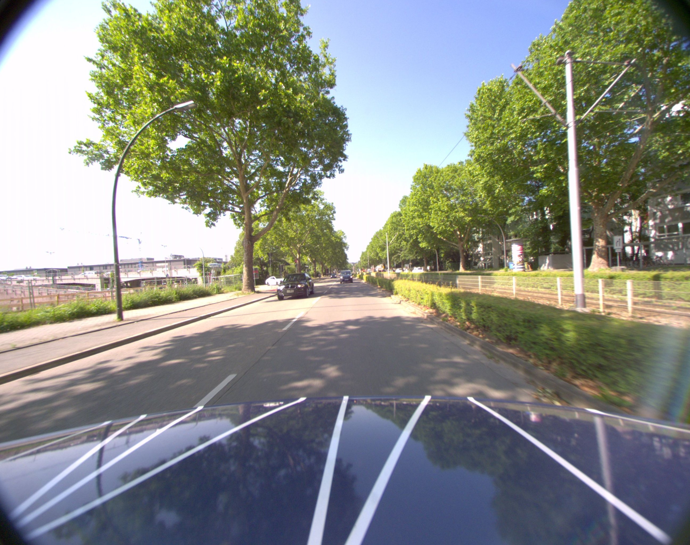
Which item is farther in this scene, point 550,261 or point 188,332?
point 550,261

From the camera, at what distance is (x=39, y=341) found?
7.16 meters

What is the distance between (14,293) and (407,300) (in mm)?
56368

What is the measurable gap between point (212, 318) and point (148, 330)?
2649 millimetres

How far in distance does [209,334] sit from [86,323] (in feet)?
22.8

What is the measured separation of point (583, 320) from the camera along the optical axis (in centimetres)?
663

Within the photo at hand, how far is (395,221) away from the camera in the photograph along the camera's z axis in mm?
62224

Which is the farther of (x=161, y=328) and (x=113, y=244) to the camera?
(x=113, y=244)

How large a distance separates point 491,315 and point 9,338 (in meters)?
14.1

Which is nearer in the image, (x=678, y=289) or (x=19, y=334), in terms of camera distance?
(x=678, y=289)

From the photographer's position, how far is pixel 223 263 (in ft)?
157

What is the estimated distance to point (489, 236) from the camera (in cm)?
4774

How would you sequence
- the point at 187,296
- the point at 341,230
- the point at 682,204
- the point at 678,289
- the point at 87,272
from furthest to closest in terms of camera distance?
the point at 341,230
the point at 87,272
the point at 682,204
the point at 187,296
the point at 678,289

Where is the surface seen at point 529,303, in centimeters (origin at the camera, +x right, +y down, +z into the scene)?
(717, 111, 947)

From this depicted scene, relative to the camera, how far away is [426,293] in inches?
347

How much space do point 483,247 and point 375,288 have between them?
1756 inches

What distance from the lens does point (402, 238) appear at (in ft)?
204

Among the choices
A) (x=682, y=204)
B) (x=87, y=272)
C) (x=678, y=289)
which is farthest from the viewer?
(x=87, y=272)

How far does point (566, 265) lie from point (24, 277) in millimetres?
89084

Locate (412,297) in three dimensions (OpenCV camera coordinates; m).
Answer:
(2.71, 0.90, 9.90)

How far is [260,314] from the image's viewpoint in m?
10.9

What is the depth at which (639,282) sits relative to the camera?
8.16 m

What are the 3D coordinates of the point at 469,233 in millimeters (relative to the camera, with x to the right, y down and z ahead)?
(25986, -8767, 51046)
